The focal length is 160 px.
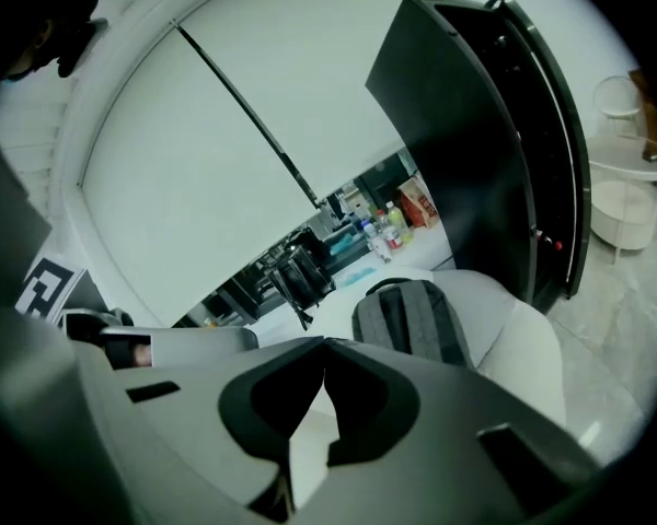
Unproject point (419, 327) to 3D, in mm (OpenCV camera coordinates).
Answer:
(205, 147, 335)

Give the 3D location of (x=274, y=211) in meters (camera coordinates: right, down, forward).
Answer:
(-0.260, -0.245, 0.747)

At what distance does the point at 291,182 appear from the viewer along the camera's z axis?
0.698 m

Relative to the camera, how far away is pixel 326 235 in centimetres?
144.6

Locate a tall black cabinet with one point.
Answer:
(498,141)

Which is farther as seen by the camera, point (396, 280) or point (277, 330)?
point (277, 330)

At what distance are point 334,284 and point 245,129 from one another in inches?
34.65

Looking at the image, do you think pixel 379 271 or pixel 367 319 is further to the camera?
pixel 379 271

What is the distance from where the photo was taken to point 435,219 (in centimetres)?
72.4

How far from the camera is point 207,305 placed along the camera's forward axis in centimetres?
160.9

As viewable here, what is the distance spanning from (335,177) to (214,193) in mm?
615

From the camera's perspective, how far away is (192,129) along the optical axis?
0.545 meters

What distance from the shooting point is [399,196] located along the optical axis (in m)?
1.033

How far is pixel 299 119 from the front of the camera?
0.586 metres

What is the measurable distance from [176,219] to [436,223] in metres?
1.416

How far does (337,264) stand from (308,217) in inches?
13.29

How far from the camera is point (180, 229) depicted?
29.49 inches

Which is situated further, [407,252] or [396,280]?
[407,252]
